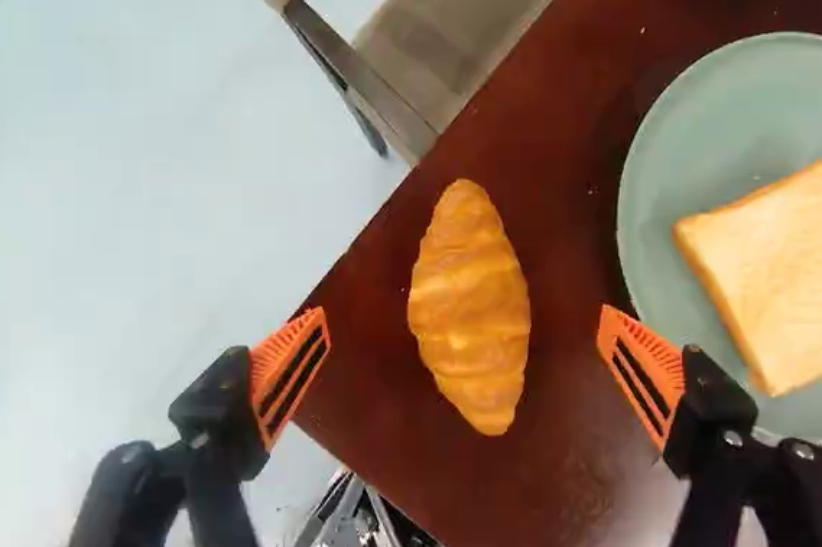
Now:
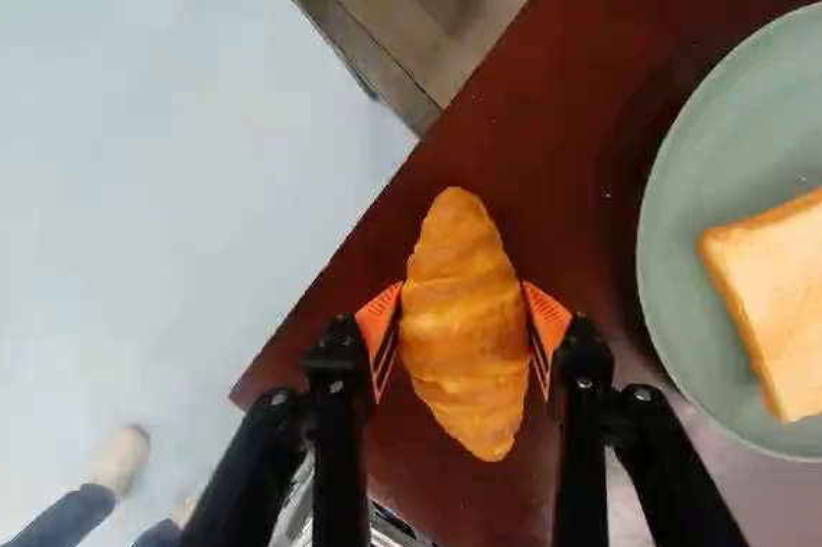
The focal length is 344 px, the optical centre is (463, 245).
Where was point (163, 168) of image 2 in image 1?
[181, 215]
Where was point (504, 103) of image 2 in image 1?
[500, 117]
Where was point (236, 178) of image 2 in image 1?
[248, 225]
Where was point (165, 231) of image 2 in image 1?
[173, 275]
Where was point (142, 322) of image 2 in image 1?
[136, 368]
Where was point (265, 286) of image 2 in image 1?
[265, 331]
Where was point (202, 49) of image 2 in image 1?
[231, 112]
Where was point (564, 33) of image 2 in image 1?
[546, 66]
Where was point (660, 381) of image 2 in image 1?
hidden
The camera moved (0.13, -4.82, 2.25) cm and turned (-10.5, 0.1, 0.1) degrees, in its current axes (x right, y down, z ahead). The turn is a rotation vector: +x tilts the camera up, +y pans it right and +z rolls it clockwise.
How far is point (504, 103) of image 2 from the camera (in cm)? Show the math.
Match in image 1: (500, 117)
Lens distortion: small
Corrected for the turn = (500, 117) rotated by (10.5, -0.1, -0.1) degrees = (502, 39)
Disparity in y = 39 - 103 = -64 px
Pixels from centre = 39 - 245 = -206 px
Depth = (focal length * move down - pixels from centre * move ahead) / disparity = (344 * (-4.82) - (-206) * 2.25) / (-64) = (-1658.08 - (-463.5)) / (-64) = -1194.58 / (-64) = 18.7 cm
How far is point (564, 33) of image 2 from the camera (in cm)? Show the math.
Match in image 1: (546, 66)
Lens distortion: small
Corrected for the turn = (546, 66) rotated by (10.5, -0.1, -0.1) degrees = (555, -24)
Disparity in y = -24 - 33 = -57 px
Pixels from centre = -24 - 245 = -269 px
Depth = (focal length * move down - pixels from centre * move ahead) / disparity = (344 * (-4.82) - (-269) * 2.25) / (-57) = (-1658.08 - (-605.25)) / (-57) = -1052.83 / (-57) = 18.5 cm
